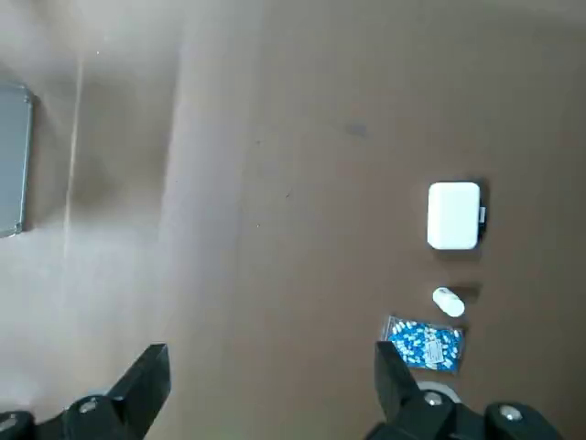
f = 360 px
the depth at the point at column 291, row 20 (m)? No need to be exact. 0.56
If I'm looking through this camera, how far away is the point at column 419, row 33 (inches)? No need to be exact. 22
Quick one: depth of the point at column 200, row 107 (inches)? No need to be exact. 23
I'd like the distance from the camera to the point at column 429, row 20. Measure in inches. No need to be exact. 22
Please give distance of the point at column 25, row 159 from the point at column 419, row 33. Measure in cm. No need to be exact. 68
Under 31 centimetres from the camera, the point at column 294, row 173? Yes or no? no
